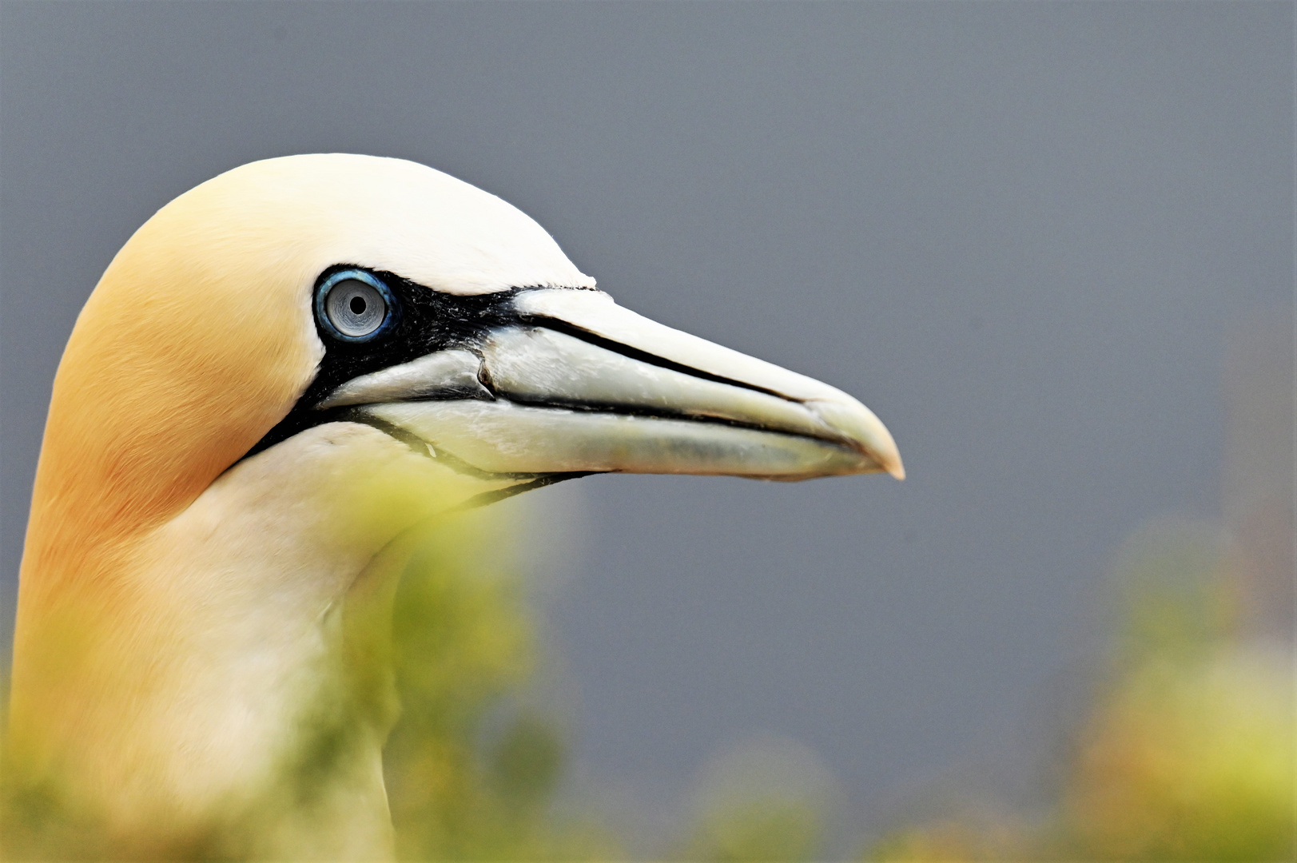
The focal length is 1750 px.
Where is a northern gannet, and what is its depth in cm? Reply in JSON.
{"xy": [320, 479], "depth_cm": 43.3}
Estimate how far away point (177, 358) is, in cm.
42.6
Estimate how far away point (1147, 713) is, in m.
0.245
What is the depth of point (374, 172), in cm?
43.2
